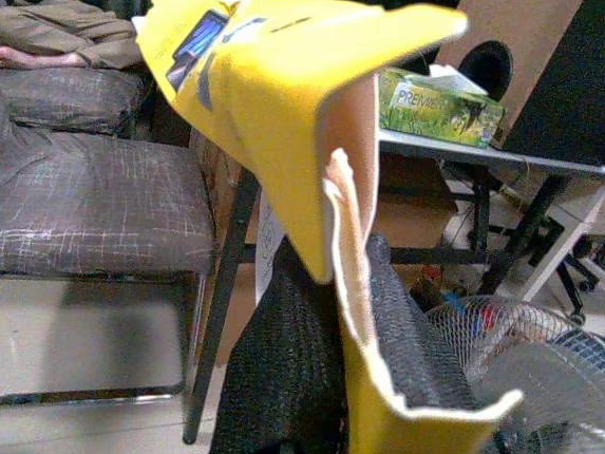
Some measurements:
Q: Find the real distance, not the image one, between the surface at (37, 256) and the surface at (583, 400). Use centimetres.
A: roughly 86.0 cm
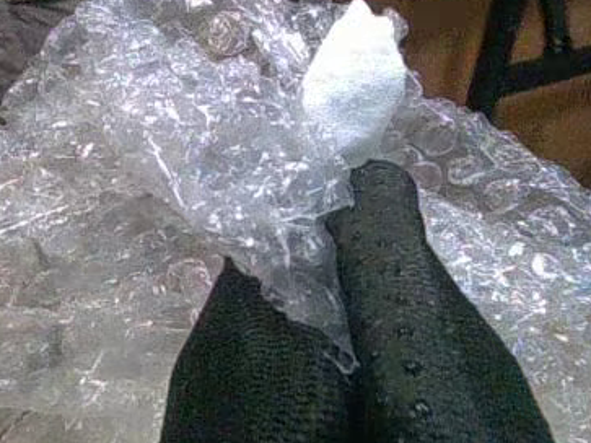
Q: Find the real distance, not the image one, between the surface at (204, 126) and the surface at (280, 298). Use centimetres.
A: roughly 2.3 cm
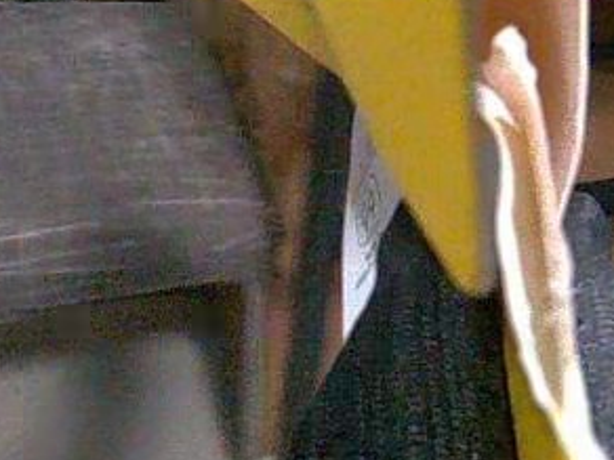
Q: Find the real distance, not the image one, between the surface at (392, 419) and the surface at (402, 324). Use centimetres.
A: roughly 0.8 cm
